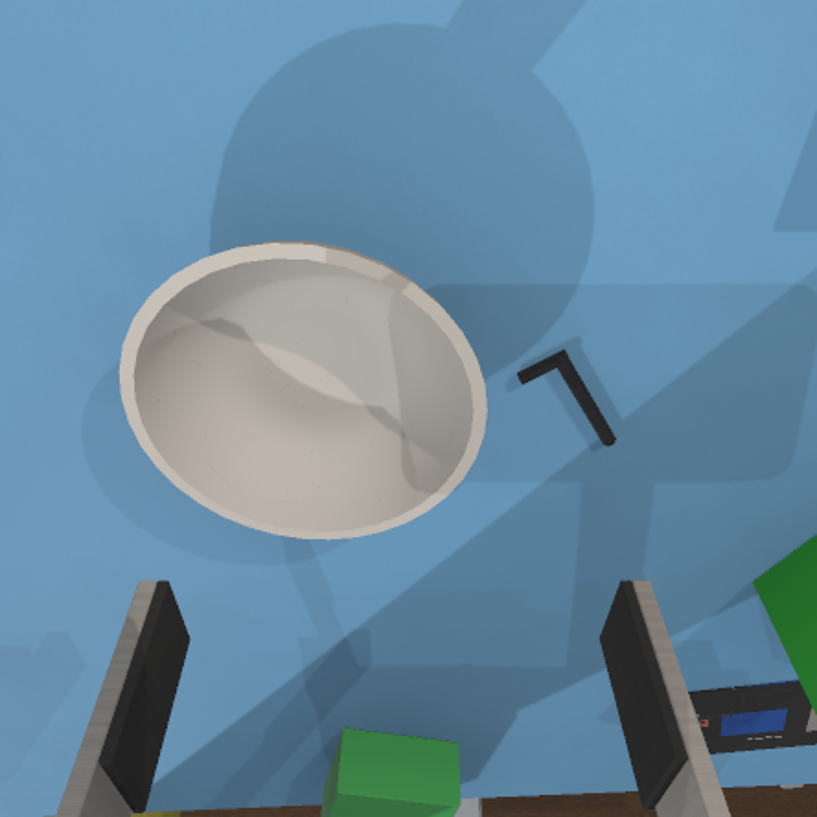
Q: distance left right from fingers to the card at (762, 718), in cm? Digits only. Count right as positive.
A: 14.9
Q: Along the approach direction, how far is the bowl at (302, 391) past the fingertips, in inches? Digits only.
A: 2.4
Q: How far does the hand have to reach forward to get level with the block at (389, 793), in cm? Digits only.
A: 3.1
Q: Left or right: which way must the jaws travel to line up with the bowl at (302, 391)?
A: left
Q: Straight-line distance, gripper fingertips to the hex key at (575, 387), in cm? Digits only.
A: 7.4
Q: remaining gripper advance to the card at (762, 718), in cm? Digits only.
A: 5.1
